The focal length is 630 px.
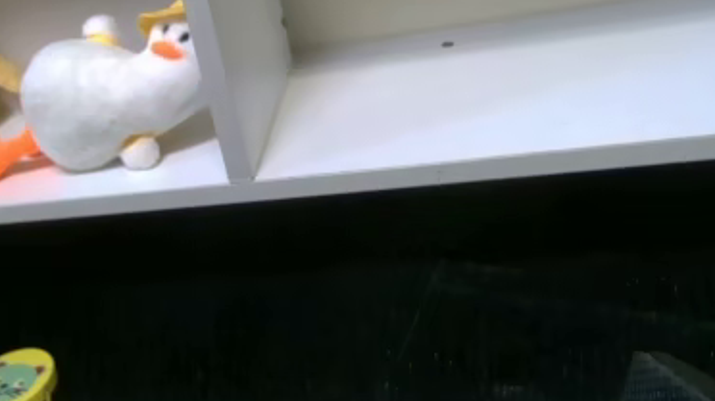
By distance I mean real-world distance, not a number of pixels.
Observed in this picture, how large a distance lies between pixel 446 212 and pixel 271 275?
112 mm

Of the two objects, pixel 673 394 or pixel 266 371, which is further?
pixel 266 371

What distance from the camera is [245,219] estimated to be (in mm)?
411

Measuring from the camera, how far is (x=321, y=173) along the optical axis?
31.2cm

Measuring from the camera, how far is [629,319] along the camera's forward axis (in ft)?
1.034

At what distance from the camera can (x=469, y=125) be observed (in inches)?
13.37

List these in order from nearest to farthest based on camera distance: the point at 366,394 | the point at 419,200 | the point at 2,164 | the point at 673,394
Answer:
1. the point at 673,394
2. the point at 366,394
3. the point at 2,164
4. the point at 419,200

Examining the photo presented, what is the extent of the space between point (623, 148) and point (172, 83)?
22.3 cm

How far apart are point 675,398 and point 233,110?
9.81 inches

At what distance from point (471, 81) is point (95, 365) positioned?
0.884 feet

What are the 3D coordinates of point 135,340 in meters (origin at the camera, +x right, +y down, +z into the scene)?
(-0.122, 0.078, 0.336)

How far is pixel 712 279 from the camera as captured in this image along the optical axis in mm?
329

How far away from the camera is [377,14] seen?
0.466 metres

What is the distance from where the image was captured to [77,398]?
30.7cm

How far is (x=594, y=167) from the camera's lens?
314 mm

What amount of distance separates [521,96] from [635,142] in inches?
2.78

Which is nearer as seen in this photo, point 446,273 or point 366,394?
point 366,394

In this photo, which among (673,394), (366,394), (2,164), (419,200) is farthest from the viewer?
(419,200)

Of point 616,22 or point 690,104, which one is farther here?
point 616,22

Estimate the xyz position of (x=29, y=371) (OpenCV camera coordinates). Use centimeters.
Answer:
(-17.3, 9.2, 31.5)

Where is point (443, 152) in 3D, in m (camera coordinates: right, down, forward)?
(0.041, -0.024, 0.319)

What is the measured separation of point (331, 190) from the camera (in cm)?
31.6

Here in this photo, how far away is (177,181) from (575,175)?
23.2cm
